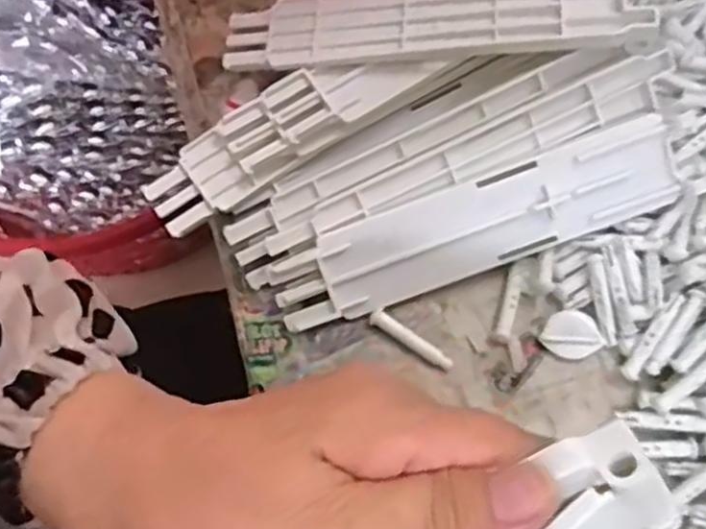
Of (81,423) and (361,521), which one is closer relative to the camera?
(361,521)

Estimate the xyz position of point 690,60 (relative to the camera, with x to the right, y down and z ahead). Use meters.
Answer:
(0.152, -0.092, 0.359)

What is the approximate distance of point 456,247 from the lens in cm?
32.3

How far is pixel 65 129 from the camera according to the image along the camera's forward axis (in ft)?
2.90

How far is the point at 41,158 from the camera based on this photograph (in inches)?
34.56

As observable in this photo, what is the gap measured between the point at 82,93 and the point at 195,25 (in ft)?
1.87

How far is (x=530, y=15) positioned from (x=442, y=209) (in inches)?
3.52

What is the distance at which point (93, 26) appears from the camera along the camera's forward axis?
90.3 centimetres

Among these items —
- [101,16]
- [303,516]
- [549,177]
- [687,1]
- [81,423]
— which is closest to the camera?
[303,516]

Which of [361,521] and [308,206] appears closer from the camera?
[361,521]

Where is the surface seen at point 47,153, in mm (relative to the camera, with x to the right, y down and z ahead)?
(-365, -133, 878)

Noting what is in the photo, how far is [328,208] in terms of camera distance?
0.32 metres

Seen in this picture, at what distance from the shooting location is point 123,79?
0.91 metres

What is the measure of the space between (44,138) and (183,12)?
22.36 inches

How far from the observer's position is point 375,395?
0.19 meters

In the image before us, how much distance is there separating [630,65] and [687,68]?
51 millimetres

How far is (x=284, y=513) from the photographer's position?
6.63 inches

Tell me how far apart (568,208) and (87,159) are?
2.319ft

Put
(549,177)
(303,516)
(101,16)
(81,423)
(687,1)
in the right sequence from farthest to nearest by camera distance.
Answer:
(101,16) > (687,1) > (549,177) > (81,423) > (303,516)

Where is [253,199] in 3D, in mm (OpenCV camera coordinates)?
(-45, -29, 339)

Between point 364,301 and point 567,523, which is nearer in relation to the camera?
point 567,523

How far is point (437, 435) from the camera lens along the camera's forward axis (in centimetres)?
18.4

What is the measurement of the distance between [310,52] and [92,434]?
0.21 m
